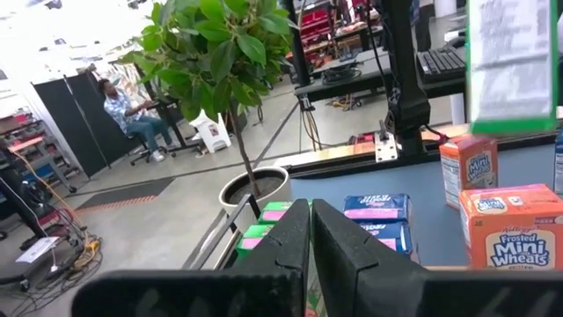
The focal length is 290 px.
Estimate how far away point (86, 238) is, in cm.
284.1
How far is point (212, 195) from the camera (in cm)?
291.5
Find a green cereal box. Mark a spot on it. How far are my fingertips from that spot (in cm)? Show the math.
Where the fingertips would meet: at (310, 211), depth ≈ 11.0 cm
Green cereal box: at (251, 238), depth ≈ 31.9 cm
Ahead = object depth - fingertip depth = 31.9 - 11.0 = 20.9 cm
Right of the fingertips ≈ -4.7 cm
Down from the fingertips ≈ 6.7 cm
Distance = sqrt(ahead^2 + right^2 + down^2) = sqrt(20.9^2 + (-4.7)^2 + 6.7^2) = 22.4 cm
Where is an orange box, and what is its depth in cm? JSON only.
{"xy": [511, 215], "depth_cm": 23.9}
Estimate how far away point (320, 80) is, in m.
1.163
